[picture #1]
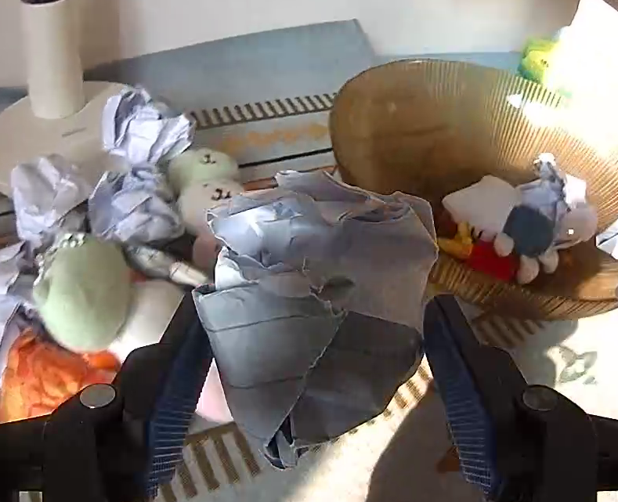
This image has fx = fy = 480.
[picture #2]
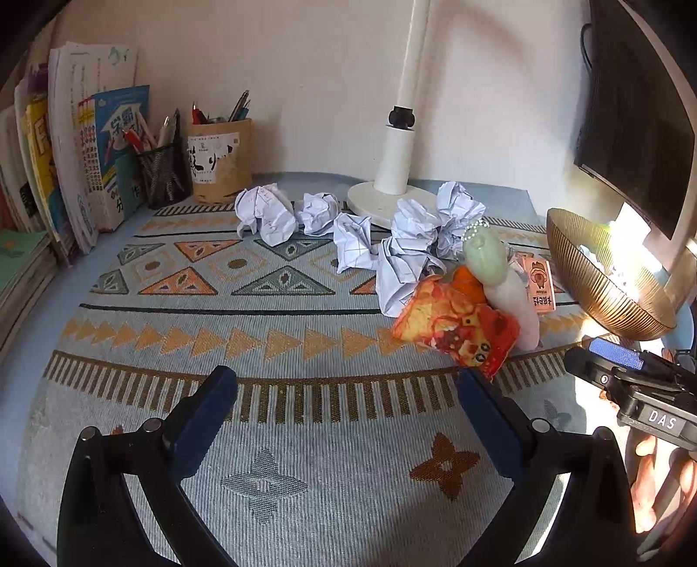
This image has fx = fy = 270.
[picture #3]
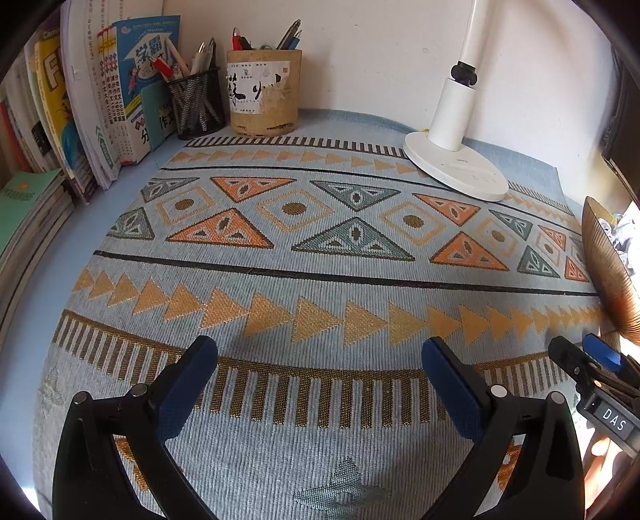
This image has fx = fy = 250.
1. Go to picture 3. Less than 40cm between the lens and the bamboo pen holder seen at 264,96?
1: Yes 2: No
1
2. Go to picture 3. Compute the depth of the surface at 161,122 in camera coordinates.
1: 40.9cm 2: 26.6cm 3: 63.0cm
2
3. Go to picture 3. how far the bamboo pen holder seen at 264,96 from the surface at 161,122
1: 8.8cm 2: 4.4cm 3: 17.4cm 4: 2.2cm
3
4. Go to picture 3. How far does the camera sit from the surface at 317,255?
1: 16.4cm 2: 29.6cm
1
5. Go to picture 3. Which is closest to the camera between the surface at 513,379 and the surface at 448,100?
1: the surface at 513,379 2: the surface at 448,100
1
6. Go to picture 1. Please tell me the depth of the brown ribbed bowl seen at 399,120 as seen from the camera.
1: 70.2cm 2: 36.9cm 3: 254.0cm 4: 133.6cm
2
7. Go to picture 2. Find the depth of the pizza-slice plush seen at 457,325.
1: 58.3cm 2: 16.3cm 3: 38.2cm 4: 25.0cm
2
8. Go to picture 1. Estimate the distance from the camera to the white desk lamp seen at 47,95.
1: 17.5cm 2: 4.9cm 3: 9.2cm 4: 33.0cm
4
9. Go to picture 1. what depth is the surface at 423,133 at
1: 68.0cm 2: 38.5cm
2
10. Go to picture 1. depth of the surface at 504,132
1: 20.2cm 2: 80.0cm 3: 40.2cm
3
